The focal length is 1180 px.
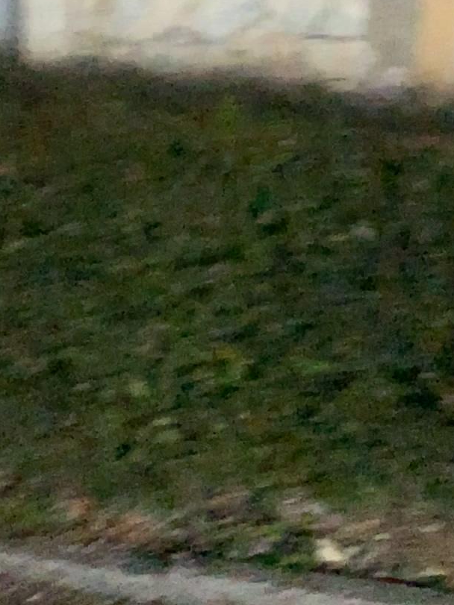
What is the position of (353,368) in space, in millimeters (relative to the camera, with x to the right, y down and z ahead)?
(215, 110, 2035)

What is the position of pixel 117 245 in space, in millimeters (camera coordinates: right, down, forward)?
(-186, -99, 2022)

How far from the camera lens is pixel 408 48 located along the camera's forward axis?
484 cm

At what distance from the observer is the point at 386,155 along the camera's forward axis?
2009 millimetres

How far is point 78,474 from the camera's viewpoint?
89.6 inches

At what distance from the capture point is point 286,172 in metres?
2.01

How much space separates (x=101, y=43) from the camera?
4.85 meters

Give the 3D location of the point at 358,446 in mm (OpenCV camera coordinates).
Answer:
(229, 248, 2091)

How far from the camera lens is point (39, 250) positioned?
6.80 ft

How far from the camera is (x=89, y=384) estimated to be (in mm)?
2165

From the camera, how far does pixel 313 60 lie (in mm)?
4856

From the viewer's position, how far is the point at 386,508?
2.20 metres
